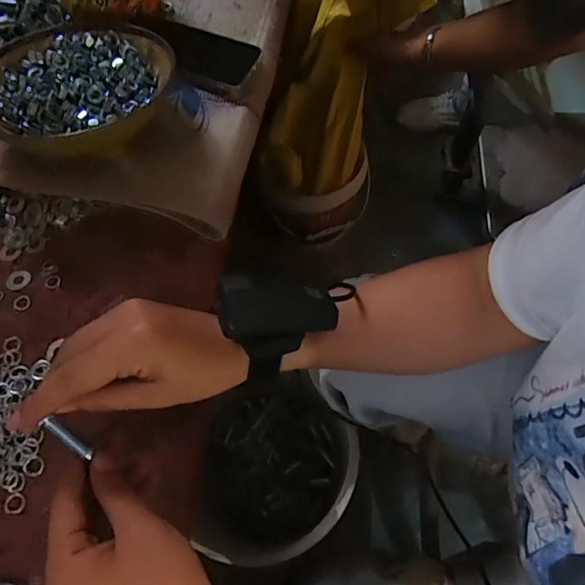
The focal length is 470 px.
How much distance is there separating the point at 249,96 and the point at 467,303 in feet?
1.10

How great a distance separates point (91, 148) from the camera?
1.486ft

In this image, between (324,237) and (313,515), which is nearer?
(313,515)

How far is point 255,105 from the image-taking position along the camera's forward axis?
1.697 ft

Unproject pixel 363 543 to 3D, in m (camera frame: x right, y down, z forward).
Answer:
(0.115, 0.409, 0.761)

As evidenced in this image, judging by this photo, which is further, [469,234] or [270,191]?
[469,234]

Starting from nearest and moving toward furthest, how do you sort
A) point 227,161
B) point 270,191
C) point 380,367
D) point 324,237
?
point 380,367, point 227,161, point 270,191, point 324,237

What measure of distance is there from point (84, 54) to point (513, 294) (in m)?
0.46

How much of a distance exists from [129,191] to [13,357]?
181mm

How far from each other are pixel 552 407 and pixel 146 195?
38.1cm

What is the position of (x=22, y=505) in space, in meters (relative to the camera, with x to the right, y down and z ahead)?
(-0.200, 0.158, 0.342)

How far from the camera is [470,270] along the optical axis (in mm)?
329

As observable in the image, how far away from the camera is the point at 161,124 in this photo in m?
0.48

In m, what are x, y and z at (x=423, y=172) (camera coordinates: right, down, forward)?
(0.270, -0.248, 0.980)

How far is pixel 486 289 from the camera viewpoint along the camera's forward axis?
0.33m

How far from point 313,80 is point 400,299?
19.71 inches

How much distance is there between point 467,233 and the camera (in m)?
0.95

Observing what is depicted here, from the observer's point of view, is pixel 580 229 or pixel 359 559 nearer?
pixel 580 229

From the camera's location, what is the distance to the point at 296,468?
0.74m

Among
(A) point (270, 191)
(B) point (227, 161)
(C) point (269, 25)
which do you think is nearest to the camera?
(B) point (227, 161)

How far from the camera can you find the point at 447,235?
3.113 feet

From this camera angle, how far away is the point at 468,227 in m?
0.95

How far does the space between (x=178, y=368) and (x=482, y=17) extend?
523 mm
